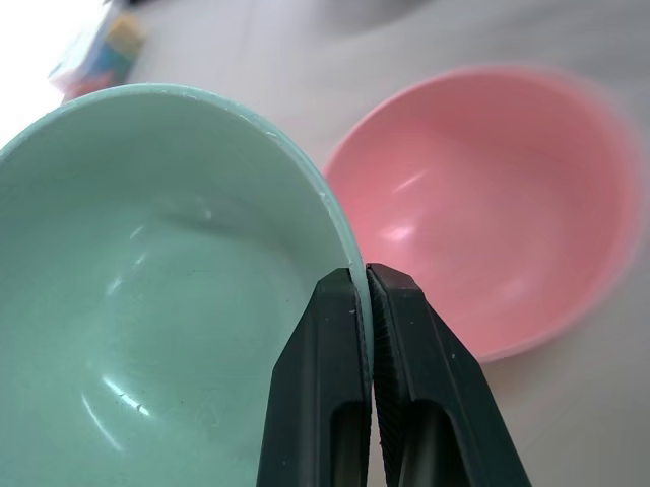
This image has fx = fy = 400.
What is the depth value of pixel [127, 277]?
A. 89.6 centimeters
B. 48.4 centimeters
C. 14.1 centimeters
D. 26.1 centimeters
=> C
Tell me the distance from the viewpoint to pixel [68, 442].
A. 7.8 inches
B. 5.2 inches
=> B
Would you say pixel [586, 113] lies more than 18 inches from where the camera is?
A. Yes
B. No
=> B
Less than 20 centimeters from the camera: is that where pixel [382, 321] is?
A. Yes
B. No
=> A
